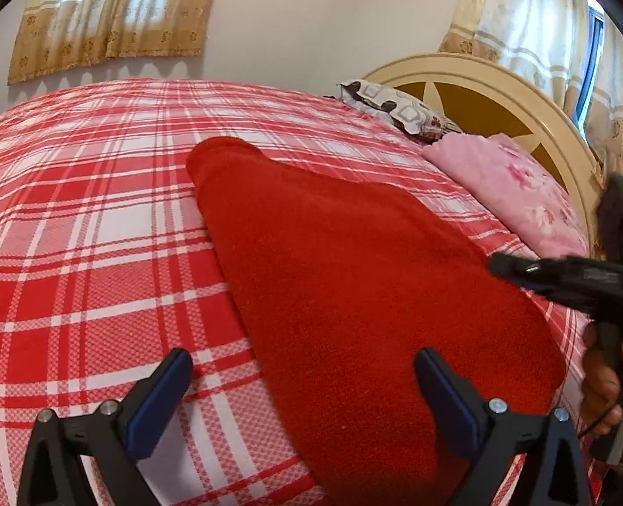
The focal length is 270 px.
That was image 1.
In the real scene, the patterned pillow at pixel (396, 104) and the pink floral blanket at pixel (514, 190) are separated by 614 millimetres, point to point.
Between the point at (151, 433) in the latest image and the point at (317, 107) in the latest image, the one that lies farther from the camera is the point at (317, 107) in the latest image.
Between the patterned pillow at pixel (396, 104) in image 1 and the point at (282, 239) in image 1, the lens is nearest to the point at (282, 239) in image 1.
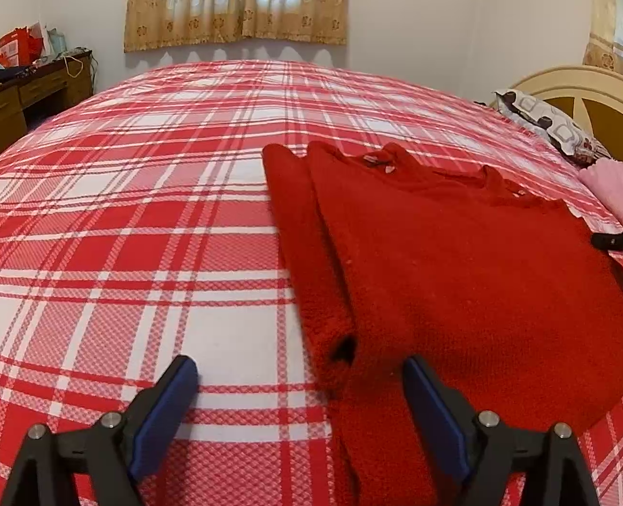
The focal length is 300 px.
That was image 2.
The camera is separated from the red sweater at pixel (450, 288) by 128 millimetres.
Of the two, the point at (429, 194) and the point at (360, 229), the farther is the point at (429, 194).
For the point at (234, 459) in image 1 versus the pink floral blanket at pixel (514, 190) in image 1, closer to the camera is the point at (234, 459) in image 1.
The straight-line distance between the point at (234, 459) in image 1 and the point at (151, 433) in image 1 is 40 millimetres.
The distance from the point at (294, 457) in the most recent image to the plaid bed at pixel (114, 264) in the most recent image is 148 millimetres.
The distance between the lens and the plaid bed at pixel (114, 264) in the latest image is 150 millimetres.
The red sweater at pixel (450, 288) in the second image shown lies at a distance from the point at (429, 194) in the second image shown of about 121 millimetres.
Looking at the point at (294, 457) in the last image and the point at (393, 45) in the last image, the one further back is the point at (393, 45) in the last image.
